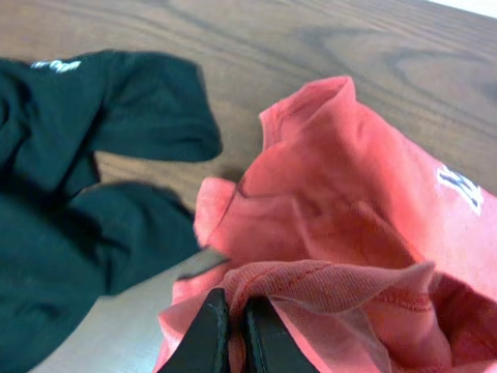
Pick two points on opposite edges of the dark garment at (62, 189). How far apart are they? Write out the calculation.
Actual span: about 25.3 cm
Edge pixels: (62, 62), (62, 341)
Span in pixels = 341 - 62 = 279 px
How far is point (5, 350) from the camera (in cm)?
26.3
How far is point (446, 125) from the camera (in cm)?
33.6
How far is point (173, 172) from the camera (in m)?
0.319
